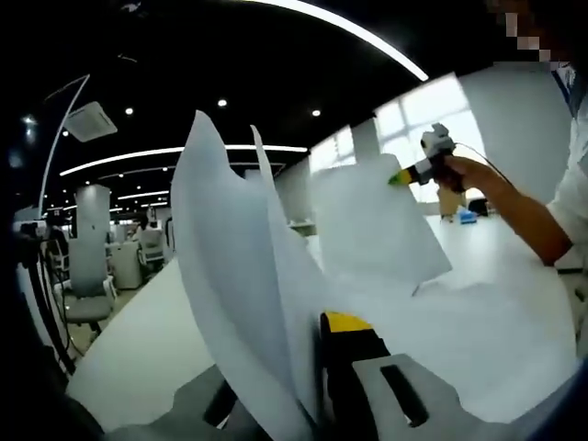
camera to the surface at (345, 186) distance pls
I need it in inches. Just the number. 15.5
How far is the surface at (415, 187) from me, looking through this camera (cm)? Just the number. 259.5
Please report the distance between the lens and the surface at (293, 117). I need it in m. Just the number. 3.727
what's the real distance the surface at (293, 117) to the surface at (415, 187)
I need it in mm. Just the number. 2848
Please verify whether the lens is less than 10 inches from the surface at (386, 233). No
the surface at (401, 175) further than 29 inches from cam No
